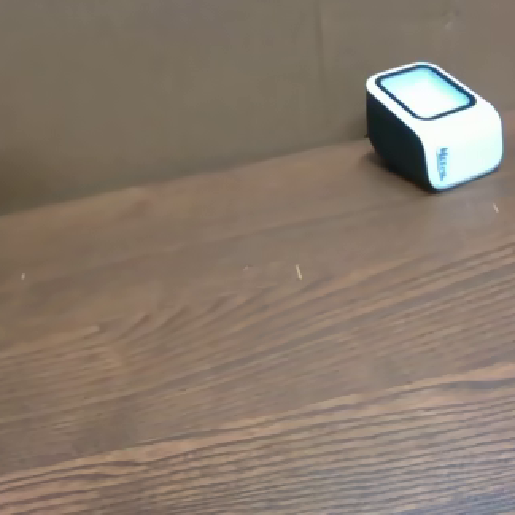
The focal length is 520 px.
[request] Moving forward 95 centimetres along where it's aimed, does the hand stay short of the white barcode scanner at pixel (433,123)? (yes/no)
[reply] No.
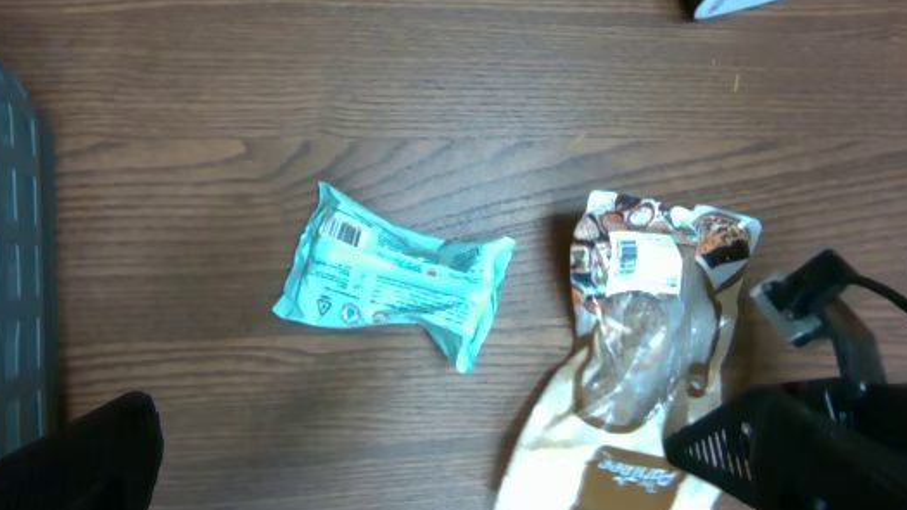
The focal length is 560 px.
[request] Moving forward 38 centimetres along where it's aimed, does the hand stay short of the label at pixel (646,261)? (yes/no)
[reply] No.
